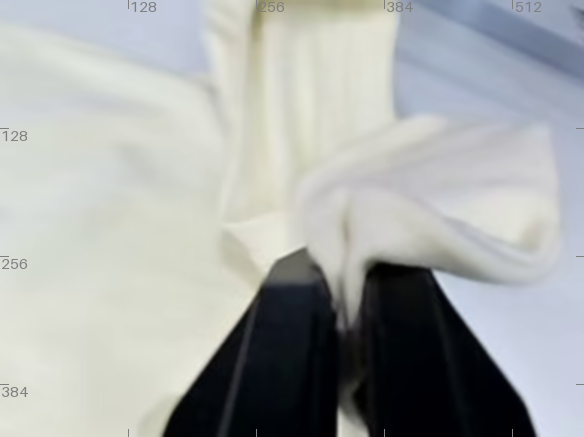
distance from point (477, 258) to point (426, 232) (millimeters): 9
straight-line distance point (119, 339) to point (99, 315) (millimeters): 13
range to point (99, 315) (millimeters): 208
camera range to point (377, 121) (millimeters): 130
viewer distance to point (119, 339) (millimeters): 202
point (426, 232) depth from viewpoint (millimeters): 76
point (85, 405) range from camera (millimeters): 183
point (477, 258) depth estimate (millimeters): 77
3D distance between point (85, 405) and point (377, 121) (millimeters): 132
